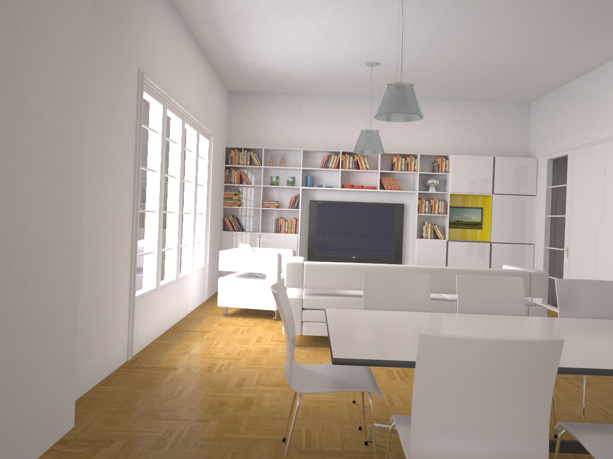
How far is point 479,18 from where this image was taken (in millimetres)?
5669

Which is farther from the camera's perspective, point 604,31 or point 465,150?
point 465,150

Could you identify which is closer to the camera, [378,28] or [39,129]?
[39,129]

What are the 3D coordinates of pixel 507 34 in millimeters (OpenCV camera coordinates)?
(2319, -2122, 6110)

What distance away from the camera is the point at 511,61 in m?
7.10

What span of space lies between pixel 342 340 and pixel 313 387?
1.04ft

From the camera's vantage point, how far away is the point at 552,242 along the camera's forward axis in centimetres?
883

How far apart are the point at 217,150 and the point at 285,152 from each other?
1.40m

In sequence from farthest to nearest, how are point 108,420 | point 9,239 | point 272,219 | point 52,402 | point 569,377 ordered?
point 272,219
point 569,377
point 108,420
point 52,402
point 9,239

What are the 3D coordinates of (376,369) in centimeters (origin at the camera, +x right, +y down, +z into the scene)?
(61, 131, 460)

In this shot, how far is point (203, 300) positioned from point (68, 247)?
497 centimetres

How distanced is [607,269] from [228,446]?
580 centimetres

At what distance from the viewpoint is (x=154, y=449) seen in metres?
2.89

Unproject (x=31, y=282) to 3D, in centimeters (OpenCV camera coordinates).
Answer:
(-135, 32, 260)

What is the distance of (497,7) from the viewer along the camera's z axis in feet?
17.6

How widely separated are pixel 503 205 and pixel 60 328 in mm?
7781

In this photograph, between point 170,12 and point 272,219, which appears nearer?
point 170,12

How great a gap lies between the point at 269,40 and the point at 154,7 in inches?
76.6

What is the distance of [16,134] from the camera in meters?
2.42

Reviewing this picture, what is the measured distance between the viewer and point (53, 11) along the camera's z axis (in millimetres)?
2714

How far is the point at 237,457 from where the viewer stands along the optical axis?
2.82 meters

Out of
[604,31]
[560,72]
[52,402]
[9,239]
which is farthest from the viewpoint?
[560,72]

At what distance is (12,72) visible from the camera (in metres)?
2.37
